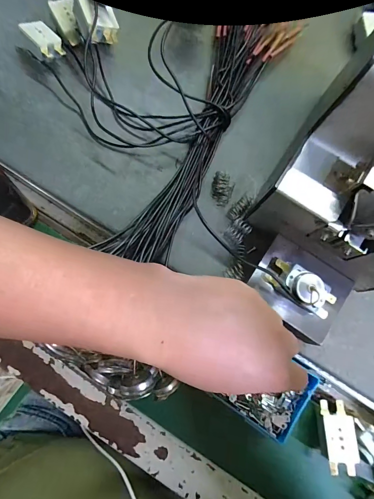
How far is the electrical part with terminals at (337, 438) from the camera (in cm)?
28.0
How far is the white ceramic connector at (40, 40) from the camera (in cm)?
31.8
